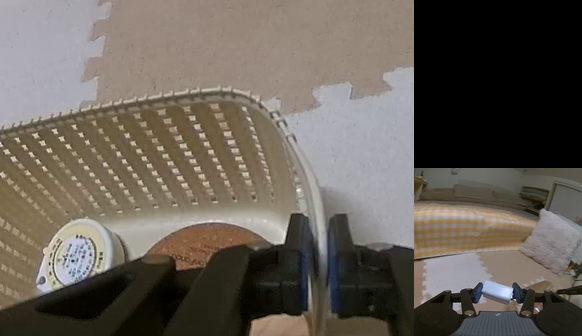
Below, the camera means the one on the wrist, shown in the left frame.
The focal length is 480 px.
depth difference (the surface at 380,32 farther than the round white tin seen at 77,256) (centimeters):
4.3
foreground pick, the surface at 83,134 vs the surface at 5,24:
surface at 83,134
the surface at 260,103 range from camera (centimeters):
19.0
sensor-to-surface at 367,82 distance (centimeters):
29.8
